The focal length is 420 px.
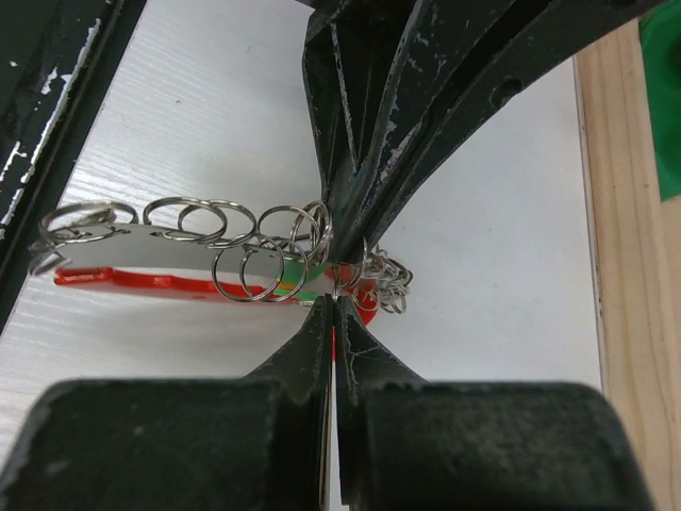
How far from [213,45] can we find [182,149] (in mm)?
69

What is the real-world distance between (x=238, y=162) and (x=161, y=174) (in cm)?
4.3

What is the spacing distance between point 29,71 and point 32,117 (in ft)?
0.076

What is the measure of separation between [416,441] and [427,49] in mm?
93

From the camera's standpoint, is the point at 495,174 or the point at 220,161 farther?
the point at 495,174

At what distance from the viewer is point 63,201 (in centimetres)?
19.7

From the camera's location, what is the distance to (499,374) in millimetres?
302

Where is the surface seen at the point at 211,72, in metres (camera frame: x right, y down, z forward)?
(-0.075, -0.107, 0.240)

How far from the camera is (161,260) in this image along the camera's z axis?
0.457ft

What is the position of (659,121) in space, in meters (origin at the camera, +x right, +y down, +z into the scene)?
(0.329, -0.140, 0.425)

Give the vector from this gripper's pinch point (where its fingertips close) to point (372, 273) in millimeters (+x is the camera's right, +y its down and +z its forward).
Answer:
(16, -10, 34)

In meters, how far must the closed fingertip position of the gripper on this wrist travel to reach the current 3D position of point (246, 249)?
0.038

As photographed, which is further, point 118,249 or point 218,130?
point 218,130

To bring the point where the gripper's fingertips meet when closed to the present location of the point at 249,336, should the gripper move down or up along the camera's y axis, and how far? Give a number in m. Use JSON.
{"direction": "down", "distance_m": 0.027}

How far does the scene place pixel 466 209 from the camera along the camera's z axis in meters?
0.312

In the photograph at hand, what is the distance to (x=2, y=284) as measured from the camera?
7.16 inches

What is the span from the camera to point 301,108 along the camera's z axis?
26.2 centimetres

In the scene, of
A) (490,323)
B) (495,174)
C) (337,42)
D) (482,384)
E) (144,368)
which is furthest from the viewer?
(495,174)

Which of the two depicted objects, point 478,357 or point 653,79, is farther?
point 653,79

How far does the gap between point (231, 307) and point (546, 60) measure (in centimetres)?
18.0

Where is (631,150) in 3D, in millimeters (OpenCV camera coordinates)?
(247, -90, 349)

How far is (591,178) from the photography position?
1.238ft

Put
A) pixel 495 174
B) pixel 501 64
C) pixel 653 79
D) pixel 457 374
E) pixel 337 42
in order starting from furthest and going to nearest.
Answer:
pixel 653 79 > pixel 495 174 > pixel 457 374 > pixel 337 42 > pixel 501 64

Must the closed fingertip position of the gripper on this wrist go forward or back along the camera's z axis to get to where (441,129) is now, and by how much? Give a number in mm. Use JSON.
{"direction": "back", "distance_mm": 31}

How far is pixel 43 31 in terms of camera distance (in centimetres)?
20.2

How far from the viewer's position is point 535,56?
0.338 feet

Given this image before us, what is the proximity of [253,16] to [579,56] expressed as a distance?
1.064ft
